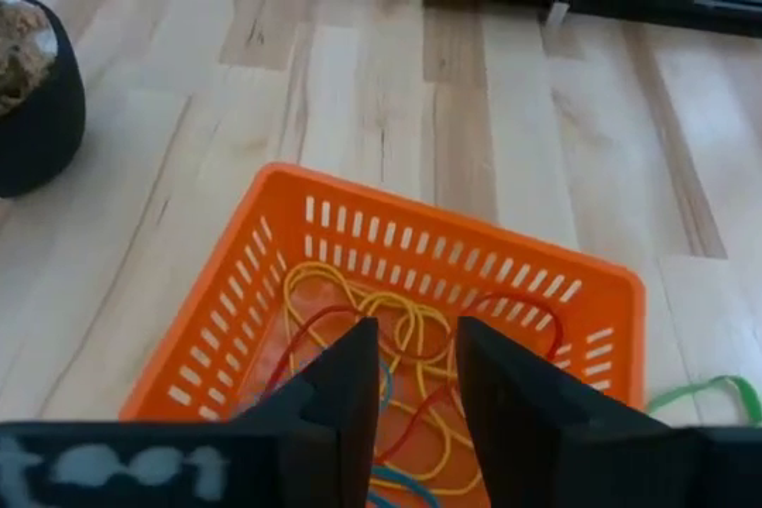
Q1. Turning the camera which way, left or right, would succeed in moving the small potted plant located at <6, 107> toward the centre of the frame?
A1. left

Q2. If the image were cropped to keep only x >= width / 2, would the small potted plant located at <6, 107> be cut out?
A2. yes

